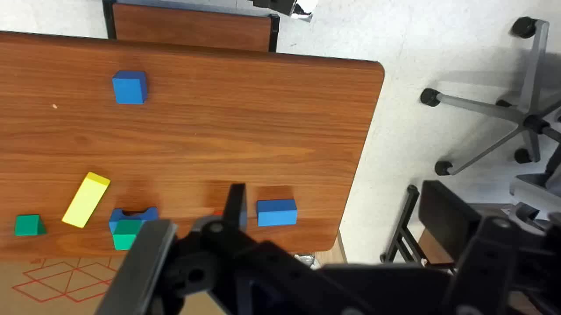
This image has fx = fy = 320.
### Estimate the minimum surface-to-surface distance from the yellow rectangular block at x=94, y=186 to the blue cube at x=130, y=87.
About 12.8 centimeters

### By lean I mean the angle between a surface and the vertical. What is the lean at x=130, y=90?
About 88°

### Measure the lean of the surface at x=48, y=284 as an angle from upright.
About 14°

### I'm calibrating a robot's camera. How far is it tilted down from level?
About 56°

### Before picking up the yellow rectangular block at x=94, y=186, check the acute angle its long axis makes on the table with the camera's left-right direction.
About 52°

